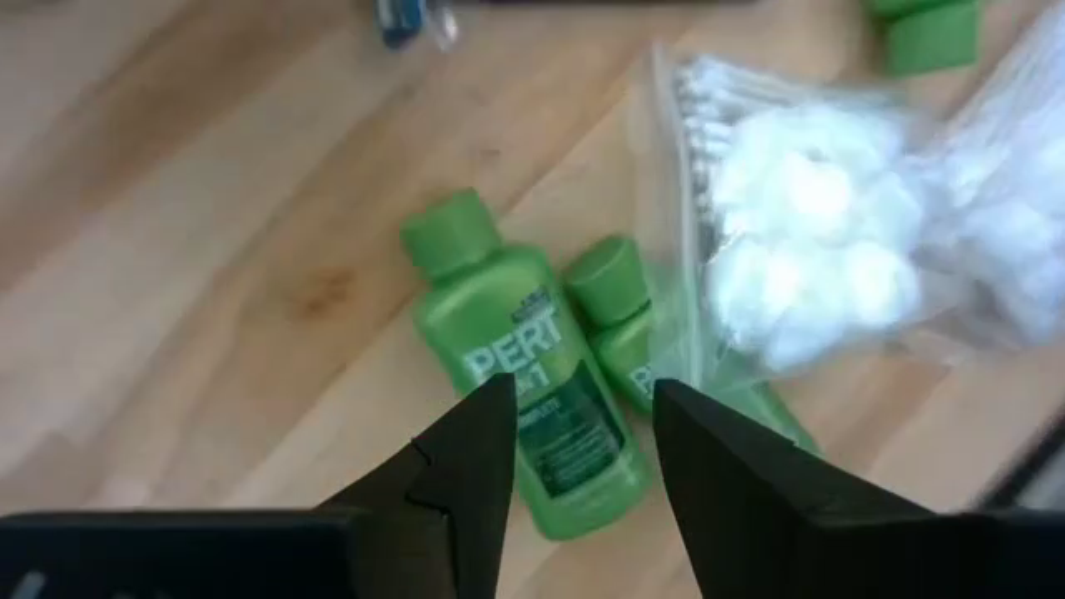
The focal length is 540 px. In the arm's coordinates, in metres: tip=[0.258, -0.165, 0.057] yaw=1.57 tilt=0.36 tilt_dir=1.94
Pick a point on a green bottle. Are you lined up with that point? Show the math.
Green bottle: pixel (493, 316)
Going straight down, the gripper lands at: (545, 362)
Error right in the picture ~ -0.012 m
Error up in the picture ~ 0.011 m
Picture right, in the arm's axes = (cos(yaw), sin(yaw)) = (cos(1.57), sin(1.57)) = (0.001, 1.000)
Picture up, in the arm's axes = (-sin(yaw), cos(yaw)) = (-1.000, 0.001)
Move = error right * picture right + error up * picture up = -0.012 * (0.001, 1.000) + 0.011 * (-1.000, 0.001) = (-0.011, -0.012) m
Target = tip + move = (0.258, -0.165) + (-0.011, -0.012) = (0.247, -0.177) m
Distance to move = sqrt((-0.011)**2 + (-0.012)**2) = 0.016 m
Lined up (within 0.02 m)? 0.016 < 0.02, so yes
